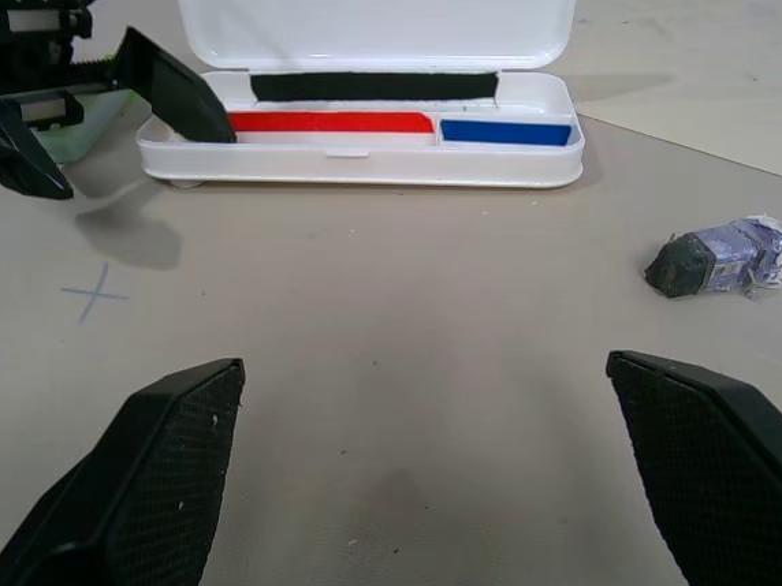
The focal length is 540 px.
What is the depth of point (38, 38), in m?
0.202
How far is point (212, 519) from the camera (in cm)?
8.3
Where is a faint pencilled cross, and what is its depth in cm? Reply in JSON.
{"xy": [96, 293], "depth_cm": 19.3}
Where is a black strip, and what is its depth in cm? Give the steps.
Position in the image: (287, 86)
Edges: (253, 87), (496, 85)
Size in pixels = √((496 − 253)² + (87 − 85)²) = 243 px
Actual size ≈ 12.4 cm
Depth = focal length × actual size ÷ size in pixels = 540 × 12.4 ÷ 243 = 27.6 cm
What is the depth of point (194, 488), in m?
0.076
